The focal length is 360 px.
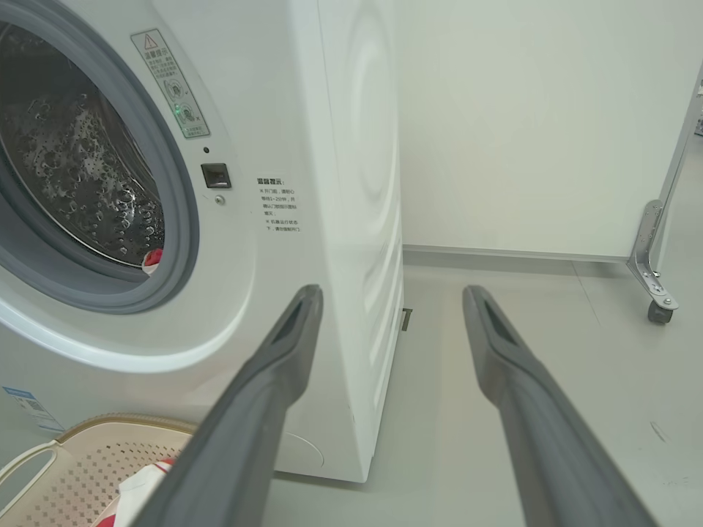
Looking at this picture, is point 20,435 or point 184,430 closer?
point 184,430

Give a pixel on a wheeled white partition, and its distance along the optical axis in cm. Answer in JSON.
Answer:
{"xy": [533, 124], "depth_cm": 72.0}

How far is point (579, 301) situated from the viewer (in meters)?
0.815

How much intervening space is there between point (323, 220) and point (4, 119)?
0.433 m

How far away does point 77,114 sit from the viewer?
482 mm

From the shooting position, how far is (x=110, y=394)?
0.489 meters

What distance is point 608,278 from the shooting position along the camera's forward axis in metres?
0.878

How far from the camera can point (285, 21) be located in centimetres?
21.6

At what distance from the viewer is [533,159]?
2.492 feet

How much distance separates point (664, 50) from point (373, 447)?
2.761ft

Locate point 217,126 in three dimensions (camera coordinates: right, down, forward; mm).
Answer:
(-100, -103, 279)

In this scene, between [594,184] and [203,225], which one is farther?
[594,184]

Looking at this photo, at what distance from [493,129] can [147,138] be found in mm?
674

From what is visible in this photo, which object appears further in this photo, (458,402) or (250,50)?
(458,402)

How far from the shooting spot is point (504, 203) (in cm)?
83.3

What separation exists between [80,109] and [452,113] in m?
0.637

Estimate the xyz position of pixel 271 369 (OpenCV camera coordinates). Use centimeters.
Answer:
(-1.6, 2.2, 7.7)

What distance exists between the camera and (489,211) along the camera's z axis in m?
0.854
